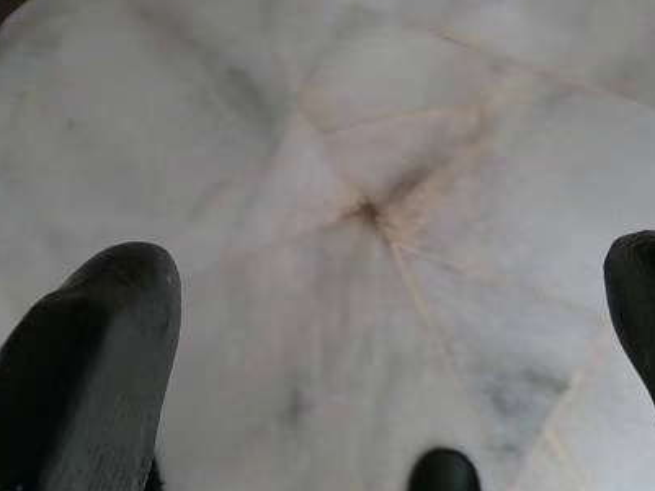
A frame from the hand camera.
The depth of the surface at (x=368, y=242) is 27.2 in.
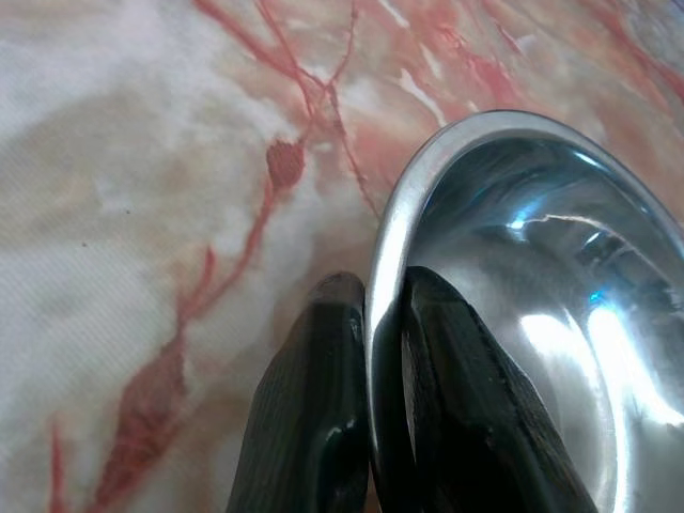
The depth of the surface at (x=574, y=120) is 10.9 in.
